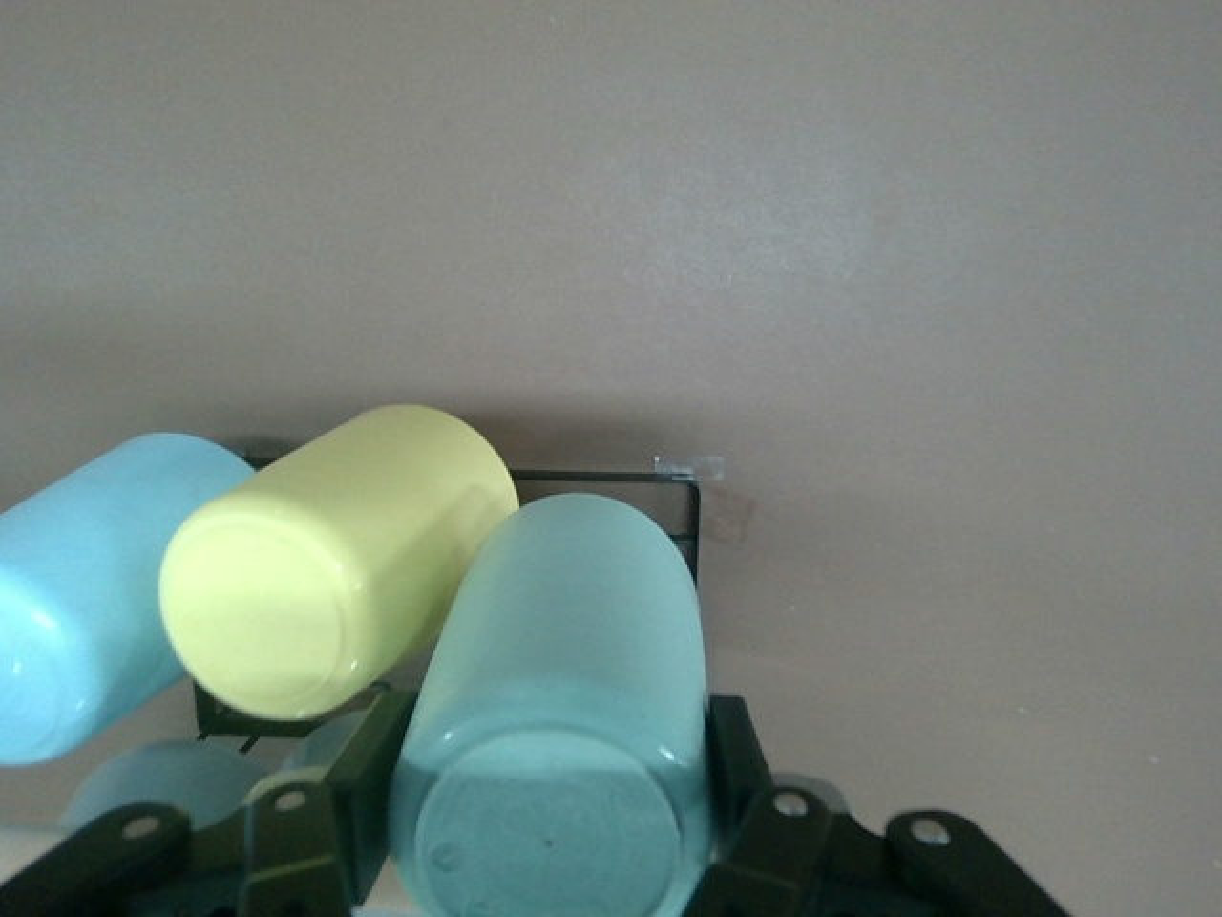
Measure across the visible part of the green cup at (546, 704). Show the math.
Real span ≈ 5.4 cm
Edges: (417, 704), (707, 704)
Apparent span = 707 − 417 = 290 px
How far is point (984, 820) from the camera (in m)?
0.355
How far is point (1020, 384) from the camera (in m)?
0.317
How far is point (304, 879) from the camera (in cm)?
9.1
